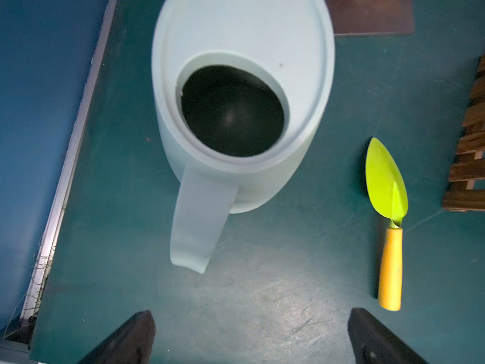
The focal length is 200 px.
please estimate depth for the spot at pixel column 88, row 186
No need to be exact.
=> 10 inches
please estimate depth for the spot at pixel column 147, row 259
No need to be exact.
=> 10 inches
please estimate depth for the spot at pixel column 468, row 83
No need to be exact.
=> 11 inches
please estimate depth for the spot at pixel column 258, row 241
No need to be exact.
=> 10 inches
please estimate depth for the spot at pixel column 364, row 149
No need to be exact.
=> 10 inches
please estimate depth for the spot at pixel column 14, row 159
No need to be exact.
=> 9 inches
What is the depth value of the spot at pixel column 338, row 317? No need to be exact.
=> 10 inches
